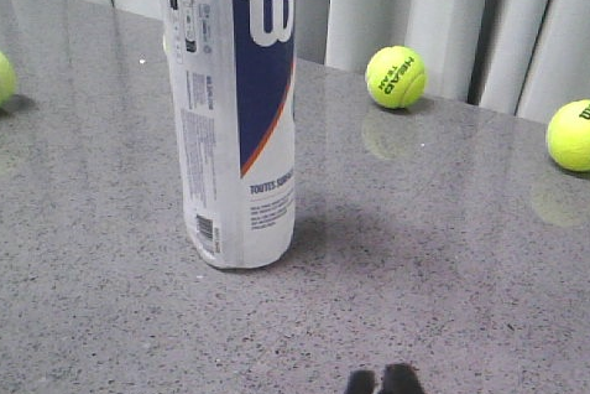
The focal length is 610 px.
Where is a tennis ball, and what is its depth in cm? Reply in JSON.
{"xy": [584, 130], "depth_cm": 56.2}
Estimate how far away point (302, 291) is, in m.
0.41
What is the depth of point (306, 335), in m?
0.37
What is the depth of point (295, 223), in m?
0.47
